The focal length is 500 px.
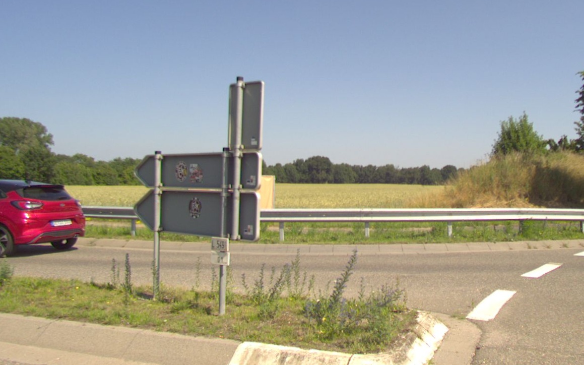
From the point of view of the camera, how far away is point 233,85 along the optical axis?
4959 millimetres

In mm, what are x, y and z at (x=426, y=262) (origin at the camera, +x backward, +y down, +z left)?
(-9250, 1475, -2536)

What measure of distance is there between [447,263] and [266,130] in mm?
5650

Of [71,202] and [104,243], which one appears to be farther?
[104,243]

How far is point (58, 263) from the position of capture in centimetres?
1000

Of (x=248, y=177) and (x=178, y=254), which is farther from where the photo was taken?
(x=178, y=254)

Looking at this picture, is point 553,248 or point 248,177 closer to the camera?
point 248,177

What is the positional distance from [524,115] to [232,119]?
42583mm

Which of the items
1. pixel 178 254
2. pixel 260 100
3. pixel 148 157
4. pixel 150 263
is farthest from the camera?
pixel 178 254

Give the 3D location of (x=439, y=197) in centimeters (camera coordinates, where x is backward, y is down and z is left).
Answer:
(-2466, 77, -743)

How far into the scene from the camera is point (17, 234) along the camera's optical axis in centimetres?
1062

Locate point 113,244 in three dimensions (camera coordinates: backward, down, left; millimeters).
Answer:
(-12710, 1434, 4218)

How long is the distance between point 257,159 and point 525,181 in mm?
22920

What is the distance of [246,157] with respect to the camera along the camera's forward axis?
15.8 ft

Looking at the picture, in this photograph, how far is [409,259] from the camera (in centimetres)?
967

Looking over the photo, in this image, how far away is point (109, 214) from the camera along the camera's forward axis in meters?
11.5

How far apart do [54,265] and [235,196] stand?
6.51 m

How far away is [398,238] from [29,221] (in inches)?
302

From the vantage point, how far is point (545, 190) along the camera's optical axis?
2357 cm

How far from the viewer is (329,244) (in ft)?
36.5

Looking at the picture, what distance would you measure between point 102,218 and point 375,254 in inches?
228

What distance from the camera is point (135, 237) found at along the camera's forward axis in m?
13.3

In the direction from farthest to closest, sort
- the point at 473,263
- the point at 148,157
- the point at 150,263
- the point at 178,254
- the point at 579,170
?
the point at 579,170
the point at 178,254
the point at 150,263
the point at 473,263
the point at 148,157
